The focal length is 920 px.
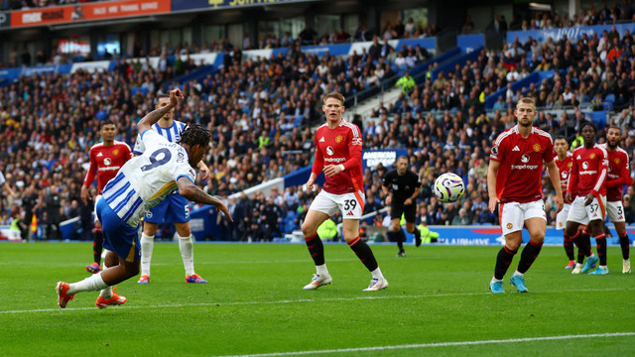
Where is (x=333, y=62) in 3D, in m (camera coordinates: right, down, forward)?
(0.75, -5.27, 41.94)

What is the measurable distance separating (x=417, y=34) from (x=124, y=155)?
30.0 m

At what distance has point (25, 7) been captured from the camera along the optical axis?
55.2m

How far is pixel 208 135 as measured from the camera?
334 inches

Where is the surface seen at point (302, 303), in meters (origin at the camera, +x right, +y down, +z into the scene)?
(-0.17, 1.38, 10.13)

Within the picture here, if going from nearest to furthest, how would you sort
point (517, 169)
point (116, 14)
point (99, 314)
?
point (99, 314) → point (517, 169) → point (116, 14)

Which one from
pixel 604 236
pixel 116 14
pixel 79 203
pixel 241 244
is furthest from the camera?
pixel 116 14

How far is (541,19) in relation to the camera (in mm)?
40156

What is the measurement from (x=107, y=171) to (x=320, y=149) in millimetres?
4661

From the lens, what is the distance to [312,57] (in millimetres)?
43562

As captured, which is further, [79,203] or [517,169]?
[79,203]

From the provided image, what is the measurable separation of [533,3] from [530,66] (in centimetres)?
846

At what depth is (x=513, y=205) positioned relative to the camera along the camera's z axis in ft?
36.0

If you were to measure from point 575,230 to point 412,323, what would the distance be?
7.85 metres

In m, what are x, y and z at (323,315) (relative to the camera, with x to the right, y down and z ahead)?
(0.06, 1.35, 9.00)

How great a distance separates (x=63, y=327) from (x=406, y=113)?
27920 mm

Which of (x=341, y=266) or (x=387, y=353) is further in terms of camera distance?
(x=341, y=266)

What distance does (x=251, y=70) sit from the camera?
45.3 meters

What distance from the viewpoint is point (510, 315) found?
29.0ft

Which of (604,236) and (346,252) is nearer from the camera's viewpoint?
(604,236)

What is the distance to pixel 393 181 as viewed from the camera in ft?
69.3

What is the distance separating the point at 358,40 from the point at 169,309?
36.4 metres

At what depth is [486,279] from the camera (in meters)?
13.6
